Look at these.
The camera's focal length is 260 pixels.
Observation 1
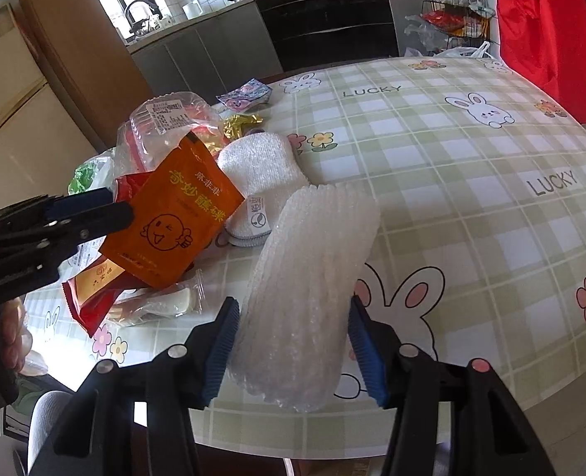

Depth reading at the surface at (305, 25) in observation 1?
roughly 53.5 inches
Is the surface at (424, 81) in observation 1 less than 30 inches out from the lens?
yes
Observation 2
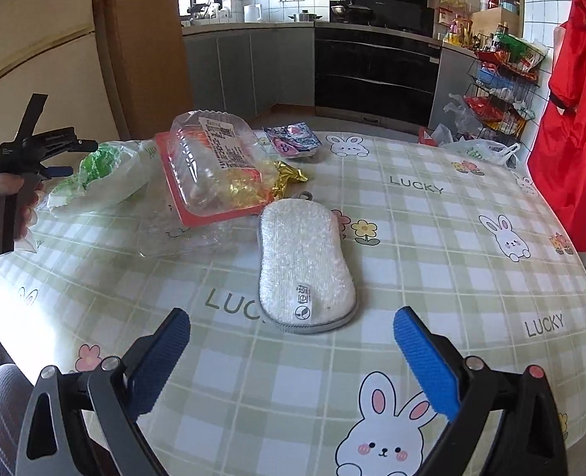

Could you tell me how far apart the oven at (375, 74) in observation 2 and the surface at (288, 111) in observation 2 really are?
roughly 30.4 inches
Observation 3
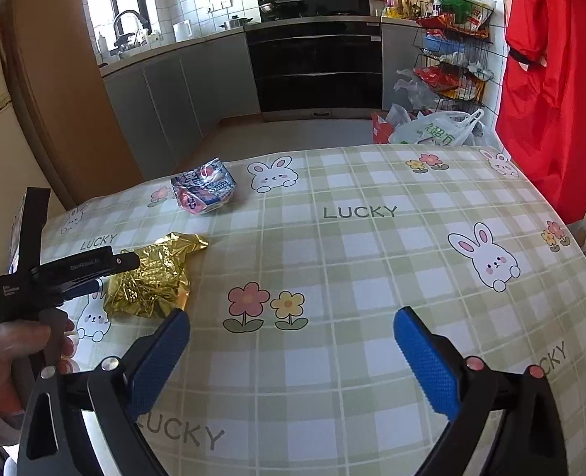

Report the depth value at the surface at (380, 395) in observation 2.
roughly 6.4 inches
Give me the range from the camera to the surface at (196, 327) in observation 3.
roughly 8.7 inches
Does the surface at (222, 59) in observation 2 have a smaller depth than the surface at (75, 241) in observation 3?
no
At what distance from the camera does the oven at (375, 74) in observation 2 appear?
roughly 59.0 inches
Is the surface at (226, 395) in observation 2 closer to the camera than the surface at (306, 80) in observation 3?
yes
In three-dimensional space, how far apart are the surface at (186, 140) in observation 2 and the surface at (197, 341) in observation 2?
roughly 7.7 inches
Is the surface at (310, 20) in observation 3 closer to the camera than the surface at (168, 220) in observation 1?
no
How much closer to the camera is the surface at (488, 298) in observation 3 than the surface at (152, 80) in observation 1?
28.5 inches
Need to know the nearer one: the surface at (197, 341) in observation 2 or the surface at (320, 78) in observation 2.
the surface at (197, 341) in observation 2
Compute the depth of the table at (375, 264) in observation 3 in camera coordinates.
roughly 9.7 inches
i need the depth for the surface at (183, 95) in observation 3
roughly 50.3 inches
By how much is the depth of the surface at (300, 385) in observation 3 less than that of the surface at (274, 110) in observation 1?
7.5 inches
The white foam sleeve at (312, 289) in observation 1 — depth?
roughly 4.2 inches
